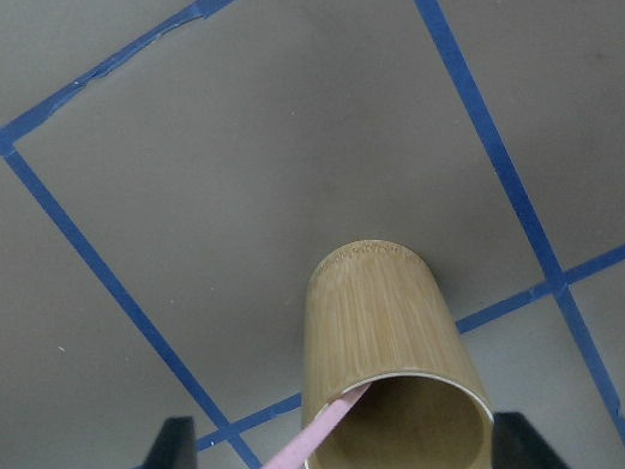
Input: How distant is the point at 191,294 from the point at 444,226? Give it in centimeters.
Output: Looks like 15.8 centimeters.
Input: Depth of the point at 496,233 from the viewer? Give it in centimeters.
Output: Roughly 32.7 centimeters from the viewpoint.
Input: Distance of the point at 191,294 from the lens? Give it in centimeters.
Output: Maybe 34.3 centimeters.
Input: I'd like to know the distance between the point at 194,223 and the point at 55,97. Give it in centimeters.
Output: My estimate is 10.1 centimeters.
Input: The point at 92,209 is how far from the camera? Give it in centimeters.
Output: It's 32.3 centimeters away.
